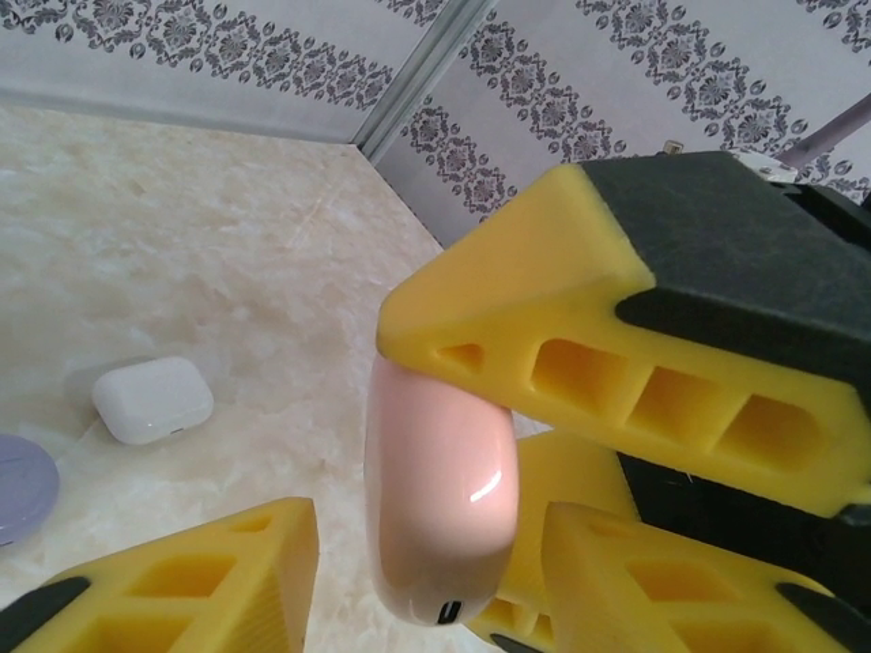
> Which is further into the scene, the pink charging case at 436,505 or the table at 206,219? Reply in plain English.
The table, by depth.
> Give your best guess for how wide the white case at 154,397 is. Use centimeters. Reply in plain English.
5.6 centimeters wide.
